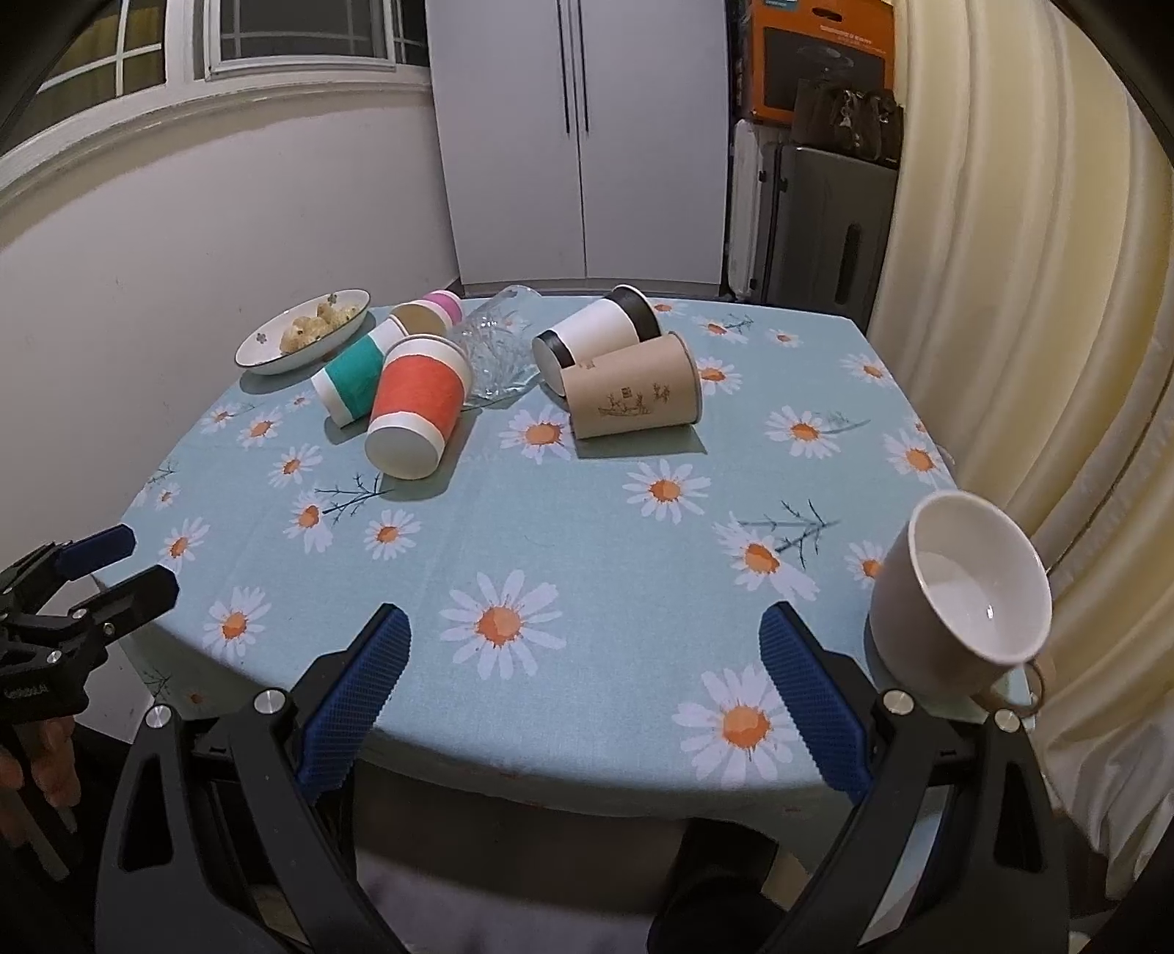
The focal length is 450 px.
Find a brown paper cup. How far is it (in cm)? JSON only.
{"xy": [635, 397], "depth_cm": 28.9}
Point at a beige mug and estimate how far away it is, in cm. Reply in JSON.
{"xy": [954, 595], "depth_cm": 19.0}
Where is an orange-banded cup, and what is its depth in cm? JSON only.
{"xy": [417, 408], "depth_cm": 27.8}
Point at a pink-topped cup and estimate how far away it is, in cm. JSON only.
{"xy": [434, 312], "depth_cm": 36.9}
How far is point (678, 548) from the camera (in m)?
0.253
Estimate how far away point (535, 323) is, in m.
0.365
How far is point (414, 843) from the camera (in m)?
0.435
